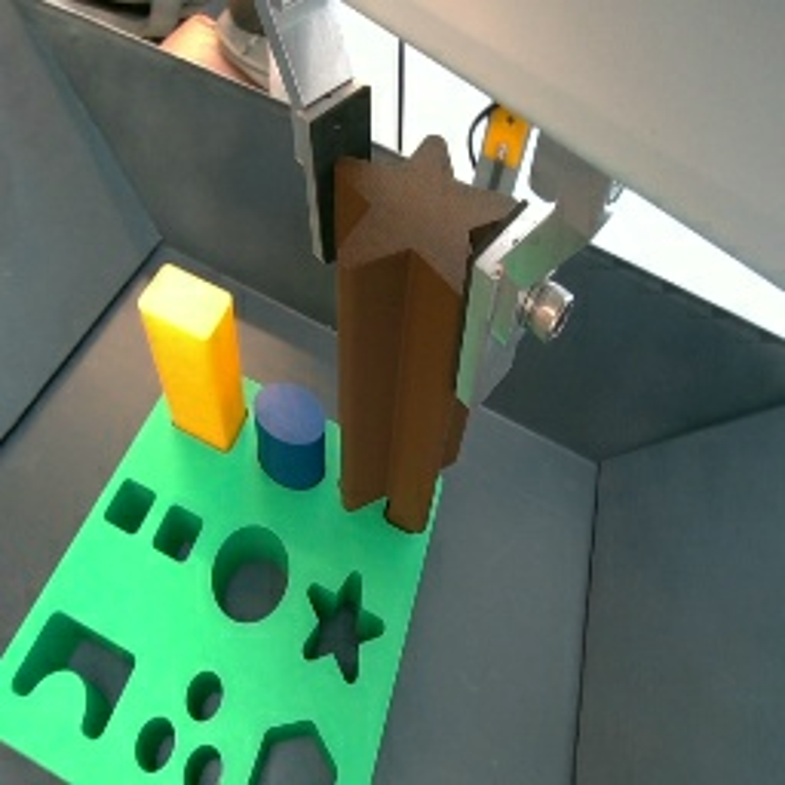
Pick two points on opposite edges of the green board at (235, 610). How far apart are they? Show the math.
Real size ≈ 23.2 cm
Endpoints: (58, 568), (401, 651)
Size in pixels = √((401 − 58)² + (651 − 568)²) = 353 px
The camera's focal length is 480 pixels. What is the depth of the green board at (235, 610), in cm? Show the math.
Depth = focal length × real size ÷ size in pixels = 480 × 23.2 ÷ 353 = 31.5 cm
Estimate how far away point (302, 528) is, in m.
0.349
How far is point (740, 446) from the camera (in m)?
0.377
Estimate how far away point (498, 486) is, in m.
0.446
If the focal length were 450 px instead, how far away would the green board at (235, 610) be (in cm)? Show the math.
Depth = focal length × real size ÷ size in pixels = 450 × 23.2 ÷ 353 = 29.6 cm
